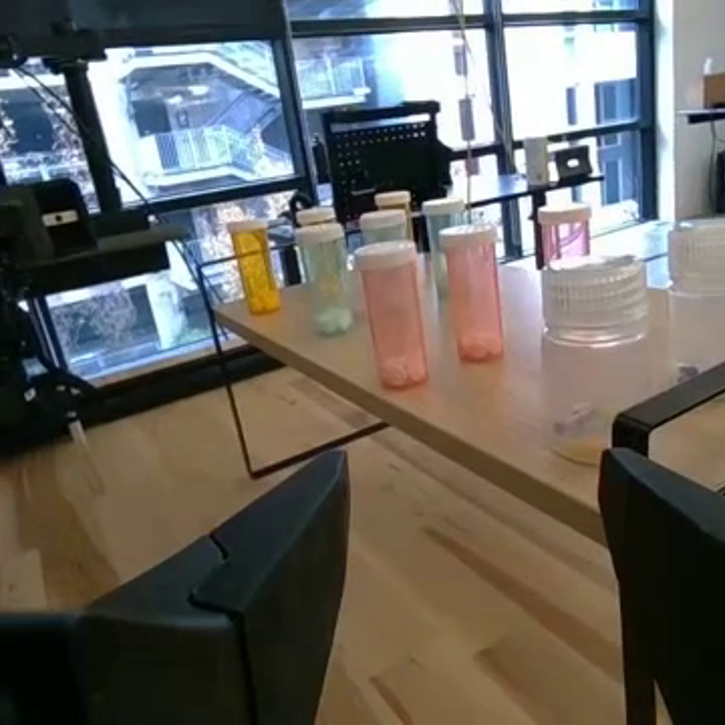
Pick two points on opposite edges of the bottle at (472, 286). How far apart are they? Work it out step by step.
Real size ≈ 6.3 cm
Edge pixels: (468, 225), (477, 360)
Size in pixels = √((477 − 468)² + (360 − 225)²) = 135 px
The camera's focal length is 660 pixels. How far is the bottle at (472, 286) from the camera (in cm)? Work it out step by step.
Distance from the camera = focal length × real size / size in pixels = 660 × 6.3 / 135 = 30.8 cm
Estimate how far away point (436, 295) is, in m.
0.435
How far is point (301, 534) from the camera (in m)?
0.076
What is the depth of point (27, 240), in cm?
51.2
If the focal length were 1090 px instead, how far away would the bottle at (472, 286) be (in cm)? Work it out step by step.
Distance from the camera = focal length × real size / size in pixels = 1090 × 6.3 / 135 = 50.9 cm
